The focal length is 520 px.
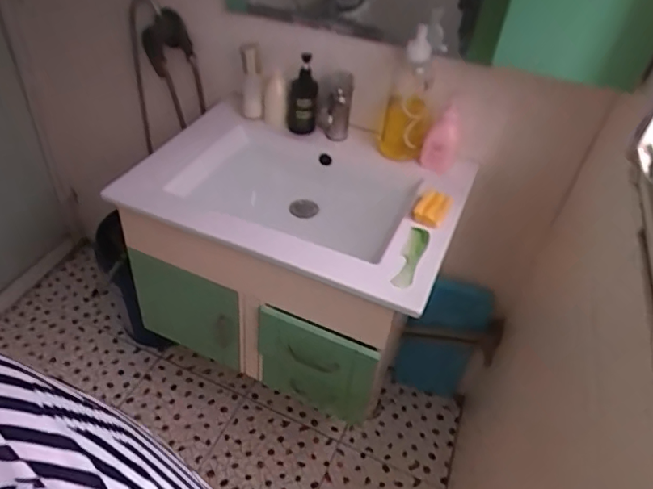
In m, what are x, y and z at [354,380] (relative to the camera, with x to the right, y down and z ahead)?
(0.052, 0.259, 0.992)

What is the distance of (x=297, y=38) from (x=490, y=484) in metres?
1.15

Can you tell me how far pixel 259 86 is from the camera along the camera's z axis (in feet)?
3.65

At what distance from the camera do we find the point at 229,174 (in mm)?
1048

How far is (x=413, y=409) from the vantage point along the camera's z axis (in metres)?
1.54

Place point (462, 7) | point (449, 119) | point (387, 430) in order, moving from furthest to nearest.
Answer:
point (462, 7) → point (387, 430) → point (449, 119)

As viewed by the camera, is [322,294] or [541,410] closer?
[322,294]

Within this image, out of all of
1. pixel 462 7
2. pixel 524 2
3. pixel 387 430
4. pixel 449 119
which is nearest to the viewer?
pixel 524 2

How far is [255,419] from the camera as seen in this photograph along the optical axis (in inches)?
57.13

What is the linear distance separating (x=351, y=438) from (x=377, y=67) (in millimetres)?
973

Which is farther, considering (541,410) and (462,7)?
(462,7)

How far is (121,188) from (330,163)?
0.44 m

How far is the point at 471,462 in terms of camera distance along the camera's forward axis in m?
1.40

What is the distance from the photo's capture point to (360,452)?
1.42m

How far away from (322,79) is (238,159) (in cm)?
24.7

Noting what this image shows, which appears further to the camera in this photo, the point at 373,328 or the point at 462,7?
the point at 462,7

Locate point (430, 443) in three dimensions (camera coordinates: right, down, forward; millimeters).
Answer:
(287, 555, 1468)

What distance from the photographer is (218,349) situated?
44.94 inches

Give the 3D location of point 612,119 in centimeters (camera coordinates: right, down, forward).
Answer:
(51.4, -22.5, 97.0)

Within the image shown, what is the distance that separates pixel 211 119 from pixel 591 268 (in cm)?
85.8

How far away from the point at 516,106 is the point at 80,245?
1439 millimetres

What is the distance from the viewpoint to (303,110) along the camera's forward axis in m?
1.12

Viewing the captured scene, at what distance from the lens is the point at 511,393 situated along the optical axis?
140.8cm
